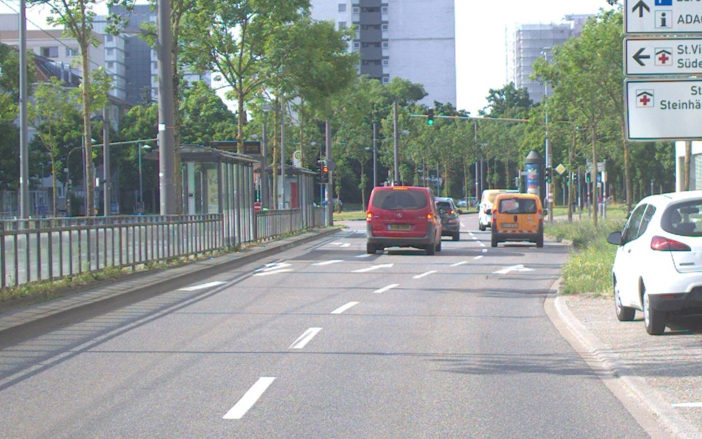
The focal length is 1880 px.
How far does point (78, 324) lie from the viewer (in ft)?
71.8

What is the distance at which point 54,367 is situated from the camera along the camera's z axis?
16847 millimetres

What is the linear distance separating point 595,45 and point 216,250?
761 inches

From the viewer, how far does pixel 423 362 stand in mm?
17420

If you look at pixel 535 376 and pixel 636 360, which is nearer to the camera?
pixel 535 376

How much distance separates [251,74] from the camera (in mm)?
69120

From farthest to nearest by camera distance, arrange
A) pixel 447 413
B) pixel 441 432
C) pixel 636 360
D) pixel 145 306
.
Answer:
pixel 145 306, pixel 636 360, pixel 447 413, pixel 441 432

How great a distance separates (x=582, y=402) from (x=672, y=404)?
703 millimetres

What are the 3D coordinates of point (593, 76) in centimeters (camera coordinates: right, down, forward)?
(737, -434, 5715)

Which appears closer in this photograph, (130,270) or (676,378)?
(676,378)

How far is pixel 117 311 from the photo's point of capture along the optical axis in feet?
79.0

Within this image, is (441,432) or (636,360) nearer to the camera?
(441,432)

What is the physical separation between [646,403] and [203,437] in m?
3.89

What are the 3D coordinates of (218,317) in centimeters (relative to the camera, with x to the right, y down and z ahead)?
(-165, 121, 2340)

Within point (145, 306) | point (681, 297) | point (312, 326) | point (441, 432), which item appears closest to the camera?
point (441, 432)

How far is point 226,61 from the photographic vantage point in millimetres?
59496

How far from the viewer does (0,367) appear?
54.2 feet

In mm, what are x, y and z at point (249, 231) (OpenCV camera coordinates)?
(-2653, 300, 49271)

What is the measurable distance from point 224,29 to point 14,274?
37995mm

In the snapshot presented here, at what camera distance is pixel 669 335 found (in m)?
20.0

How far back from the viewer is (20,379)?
15.7 metres

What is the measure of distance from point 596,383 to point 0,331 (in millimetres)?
6506

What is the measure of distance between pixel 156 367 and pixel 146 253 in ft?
51.6
